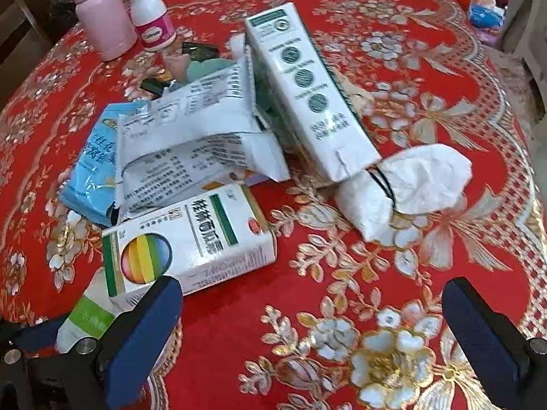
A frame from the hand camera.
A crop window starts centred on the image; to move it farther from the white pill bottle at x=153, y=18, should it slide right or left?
right
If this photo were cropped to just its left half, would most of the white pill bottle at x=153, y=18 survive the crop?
yes
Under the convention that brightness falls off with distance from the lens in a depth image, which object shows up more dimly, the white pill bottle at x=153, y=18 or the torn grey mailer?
the white pill bottle
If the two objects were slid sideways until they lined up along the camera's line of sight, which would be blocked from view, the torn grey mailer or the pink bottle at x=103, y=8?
the pink bottle
